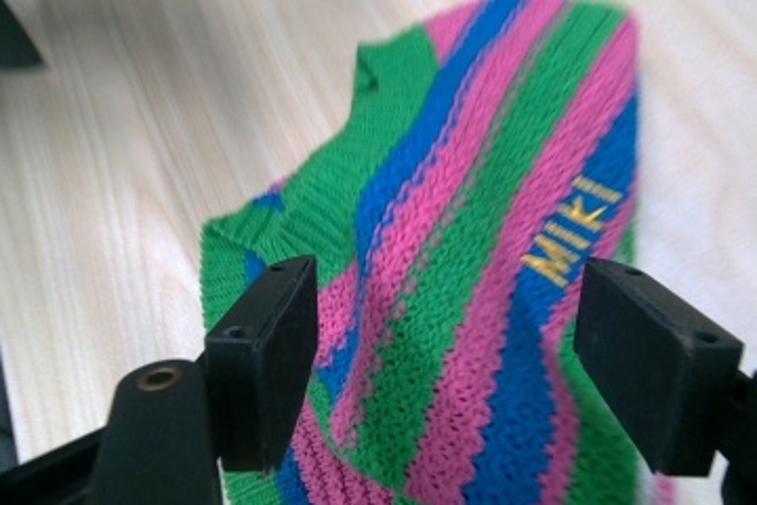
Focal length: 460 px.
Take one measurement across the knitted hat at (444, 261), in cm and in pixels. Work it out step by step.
Real size ≈ 14.2 cm
Edge pixels: (203, 280), (626, 247)
Size in the image = √((626 − 203)² + (280 − 247)²) = 424 px
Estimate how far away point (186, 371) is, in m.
0.065
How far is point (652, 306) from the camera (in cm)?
7.5
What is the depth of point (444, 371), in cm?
13.1
